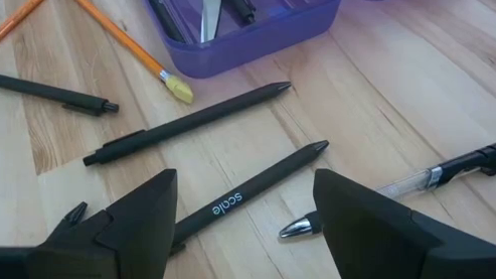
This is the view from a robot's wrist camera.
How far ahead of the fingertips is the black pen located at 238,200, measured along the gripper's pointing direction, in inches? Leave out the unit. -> 2.4
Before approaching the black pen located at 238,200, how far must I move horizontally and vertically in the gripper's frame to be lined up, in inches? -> 0.1 right, 1.9 down
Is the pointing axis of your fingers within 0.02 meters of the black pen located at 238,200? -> no
